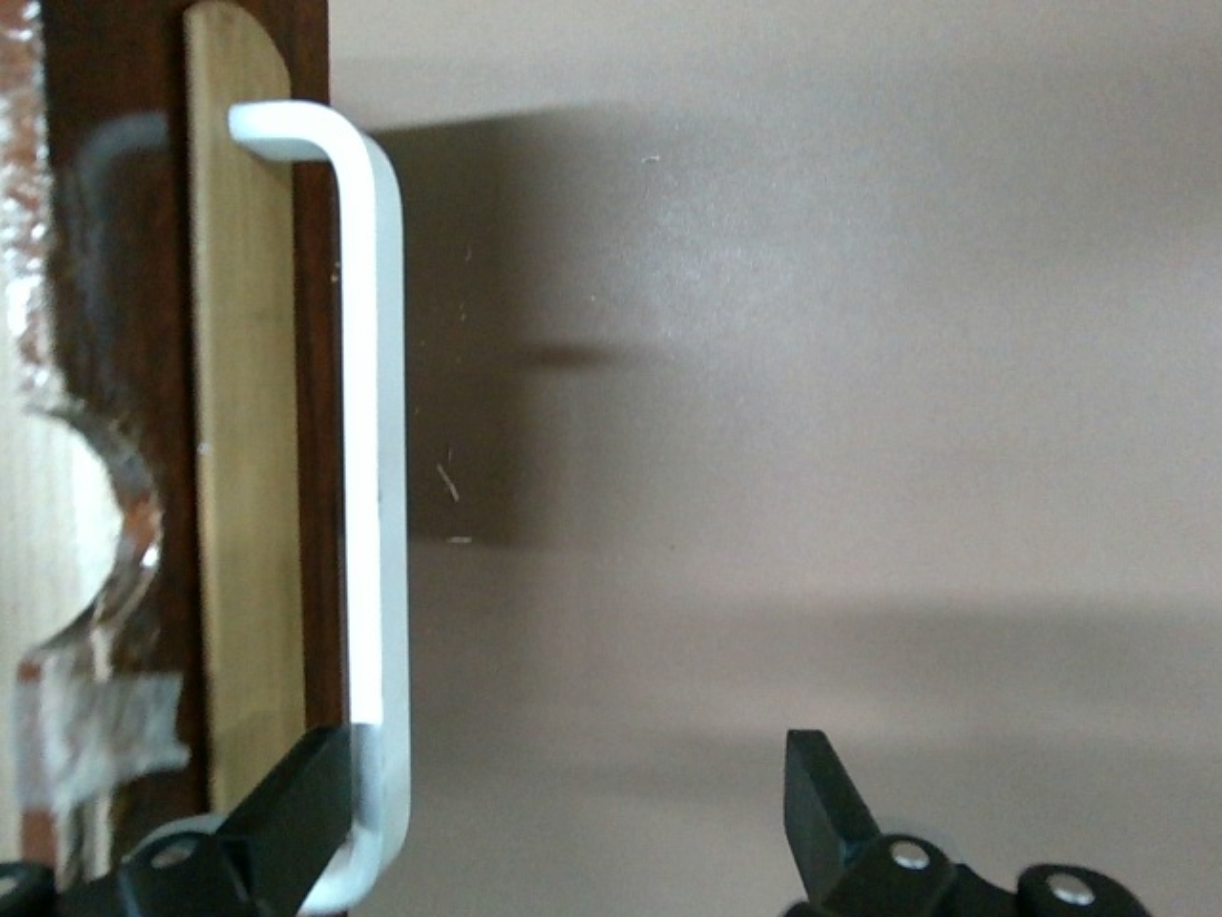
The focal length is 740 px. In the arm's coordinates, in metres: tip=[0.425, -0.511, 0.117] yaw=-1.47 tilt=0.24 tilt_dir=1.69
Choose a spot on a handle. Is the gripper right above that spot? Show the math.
Handle: at (375, 480)
Going straight down, the gripper lands at: (667, 598)
Offset right in the image ≈ -0.032 m
Offset up in the image ≈ 0.062 m
Image right, in the arm's axes = (cos(yaw), sin(yaw)) = (cos(-1.47), sin(-1.47)) = (0.101, -0.995)
Image up, in the arm's axes = (-sin(yaw), cos(yaw)) = (0.995, 0.101)
Move = offset right · image right + offset up · image up = -0.032 · (0.101, -0.995) + 0.062 · (0.995, 0.101) = (0.058, 0.038) m
New position = tip + move = (0.425, -0.511) + (0.058, 0.038) = (0.483, -0.473) m
Length of the move = √(0.058² + 0.038²) = 0.069 m
Lined up (within 0.02 m)? 0.069 ≥ 0.02, so no
